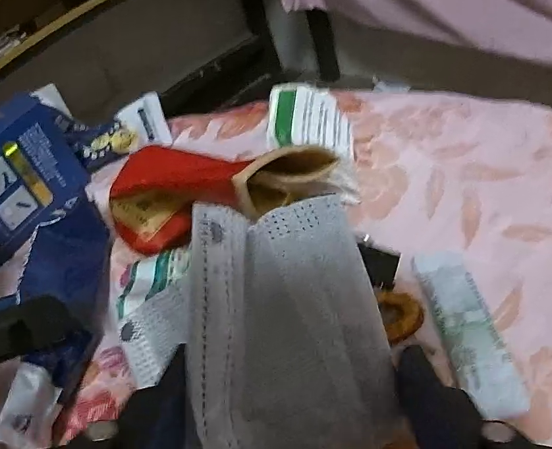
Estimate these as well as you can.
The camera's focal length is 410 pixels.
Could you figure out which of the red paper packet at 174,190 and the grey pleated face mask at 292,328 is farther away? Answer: The red paper packet is the more distant one.
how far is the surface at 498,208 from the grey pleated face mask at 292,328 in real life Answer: ~5.0 inches
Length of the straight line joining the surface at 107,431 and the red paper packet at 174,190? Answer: About 3.4 inches apart.
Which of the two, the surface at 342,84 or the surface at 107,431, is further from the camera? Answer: The surface at 342,84 is deeper.
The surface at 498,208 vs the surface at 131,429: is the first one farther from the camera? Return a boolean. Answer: true
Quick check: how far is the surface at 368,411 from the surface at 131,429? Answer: Just about 2.4 inches.
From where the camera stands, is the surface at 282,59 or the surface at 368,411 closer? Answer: The surface at 368,411 is closer to the camera.
